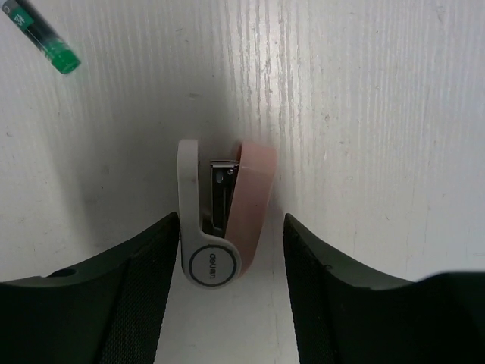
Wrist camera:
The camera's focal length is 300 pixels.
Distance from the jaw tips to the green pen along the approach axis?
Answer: Approx. 0.036 metres
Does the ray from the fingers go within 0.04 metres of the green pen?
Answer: No
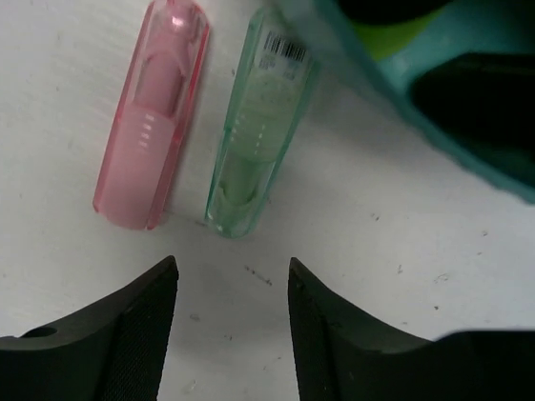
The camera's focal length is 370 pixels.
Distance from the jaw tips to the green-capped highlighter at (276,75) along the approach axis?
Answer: Approx. 0.039 metres
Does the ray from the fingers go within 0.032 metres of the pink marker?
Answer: No
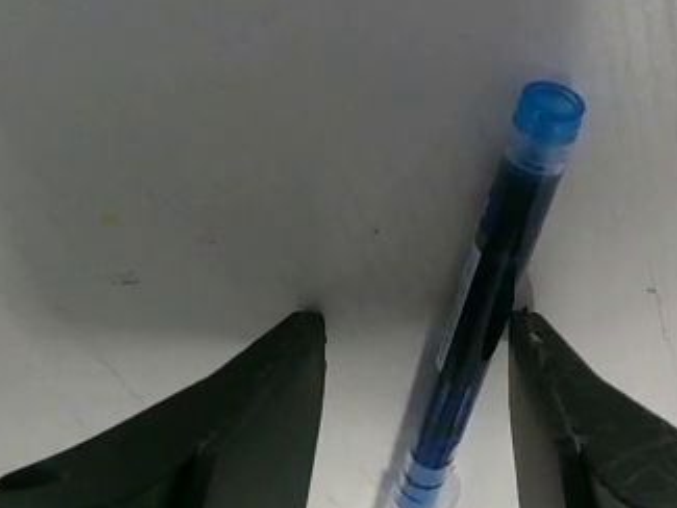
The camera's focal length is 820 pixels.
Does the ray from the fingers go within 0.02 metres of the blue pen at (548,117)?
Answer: No
